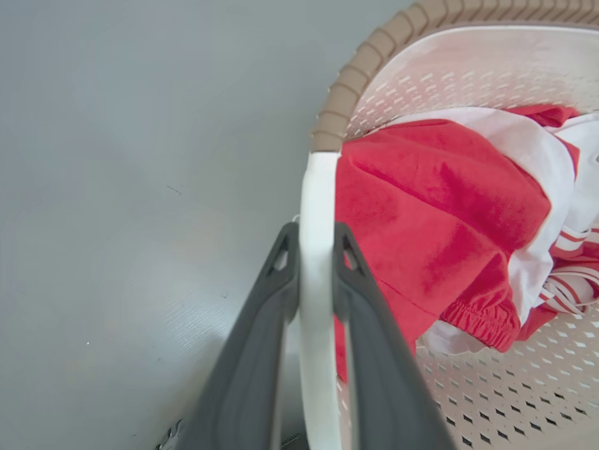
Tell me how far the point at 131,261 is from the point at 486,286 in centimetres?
23.4

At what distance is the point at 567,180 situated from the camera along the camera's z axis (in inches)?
6.61

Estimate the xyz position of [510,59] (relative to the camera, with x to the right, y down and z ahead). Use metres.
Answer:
(0.097, -0.076, 0.132)

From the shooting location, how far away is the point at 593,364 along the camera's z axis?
194 millimetres

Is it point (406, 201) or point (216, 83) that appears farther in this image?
point (216, 83)

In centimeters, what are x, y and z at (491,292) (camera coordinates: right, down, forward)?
(10.3, 3.6, 16.1)

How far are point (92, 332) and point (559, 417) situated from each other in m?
0.314

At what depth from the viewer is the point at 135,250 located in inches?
8.91

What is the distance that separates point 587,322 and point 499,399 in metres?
0.104

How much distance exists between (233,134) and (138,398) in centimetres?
22.0

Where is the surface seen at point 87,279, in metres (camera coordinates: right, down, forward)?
(-0.156, 0.040, 0.224)

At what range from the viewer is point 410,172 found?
0.155 metres

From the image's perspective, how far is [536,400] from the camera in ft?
0.591

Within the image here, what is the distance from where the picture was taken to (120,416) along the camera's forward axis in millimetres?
241

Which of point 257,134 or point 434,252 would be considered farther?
point 257,134

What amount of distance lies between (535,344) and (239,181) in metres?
0.250

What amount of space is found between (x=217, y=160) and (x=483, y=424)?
0.240 meters

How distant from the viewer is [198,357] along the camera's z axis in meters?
0.245

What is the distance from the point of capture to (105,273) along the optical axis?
22.5 cm

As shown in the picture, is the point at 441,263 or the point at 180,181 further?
the point at 180,181

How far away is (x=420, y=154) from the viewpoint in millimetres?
154
